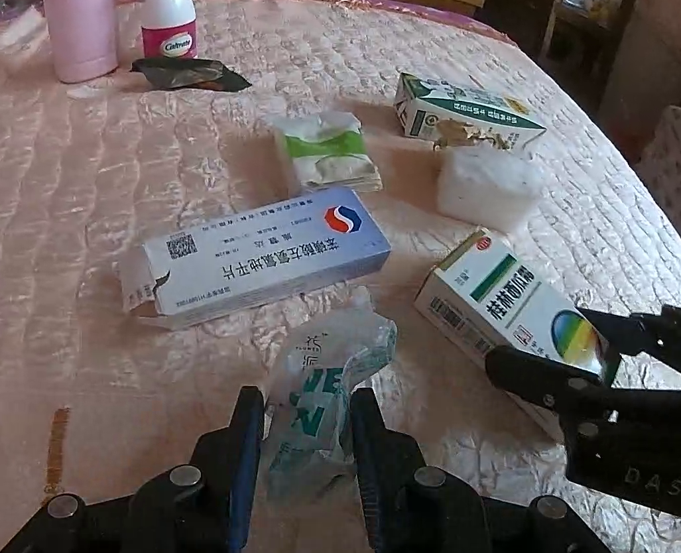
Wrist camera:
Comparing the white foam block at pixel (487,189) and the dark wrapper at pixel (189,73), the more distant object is the dark wrapper.
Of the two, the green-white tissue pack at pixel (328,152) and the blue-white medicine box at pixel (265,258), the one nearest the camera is the blue-white medicine box.
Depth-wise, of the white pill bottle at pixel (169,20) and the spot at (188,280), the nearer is the spot at (188,280).
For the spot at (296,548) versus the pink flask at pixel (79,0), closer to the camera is the spot at (296,548).
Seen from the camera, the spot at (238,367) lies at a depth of one hundred sixty-three millimetres.
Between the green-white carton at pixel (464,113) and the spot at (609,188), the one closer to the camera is the green-white carton at pixel (464,113).
